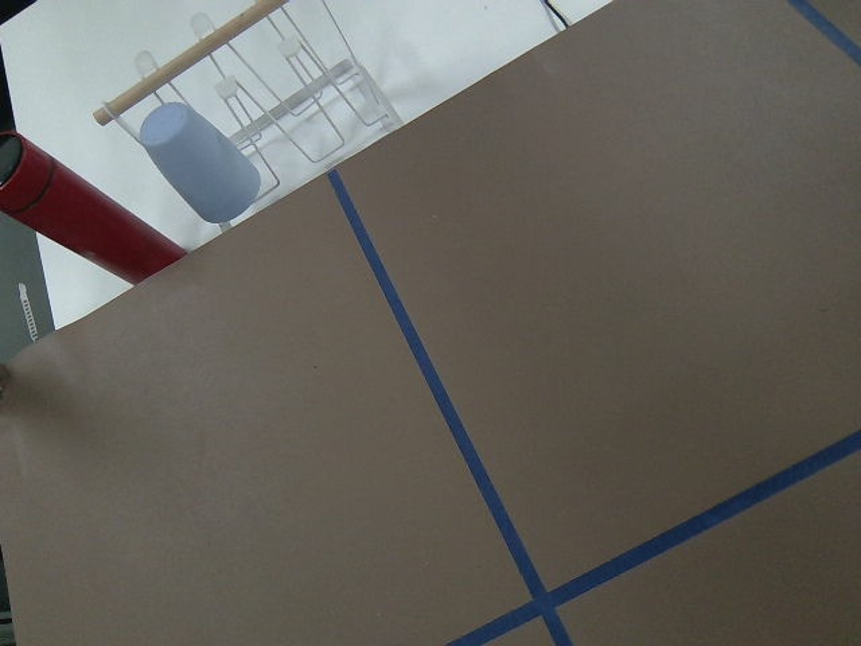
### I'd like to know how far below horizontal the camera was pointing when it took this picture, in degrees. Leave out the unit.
65

